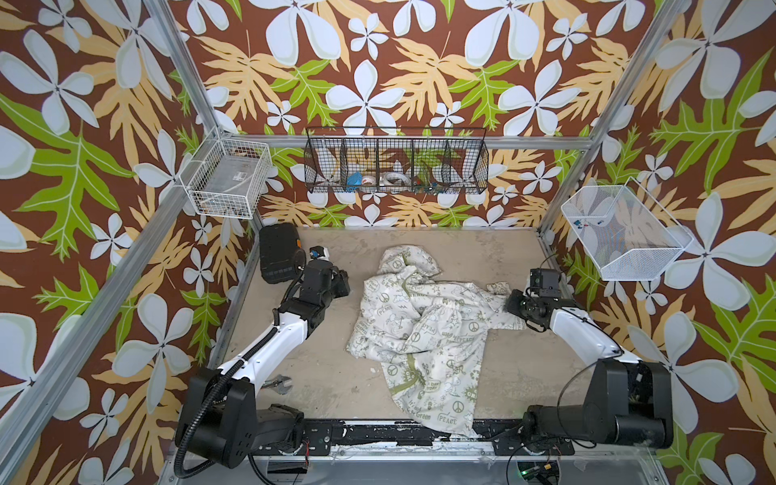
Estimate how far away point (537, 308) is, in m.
0.670
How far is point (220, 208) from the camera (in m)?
0.807
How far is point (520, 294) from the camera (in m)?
0.823
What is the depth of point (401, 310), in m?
0.895
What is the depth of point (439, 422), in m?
0.777
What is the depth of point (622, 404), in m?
0.429
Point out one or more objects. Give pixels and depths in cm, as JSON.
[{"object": "blue object in basket", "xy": [355, 178], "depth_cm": 94.5}, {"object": "white tape roll", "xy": [405, 179], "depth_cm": 99.2}, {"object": "white mesh basket", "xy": [626, 235], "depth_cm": 83.3}, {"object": "white wire basket", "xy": [226, 175], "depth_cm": 87.7}, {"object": "black wire basket", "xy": [379, 159], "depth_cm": 99.1}, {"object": "black plastic case", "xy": [281, 255], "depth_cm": 106.5}]
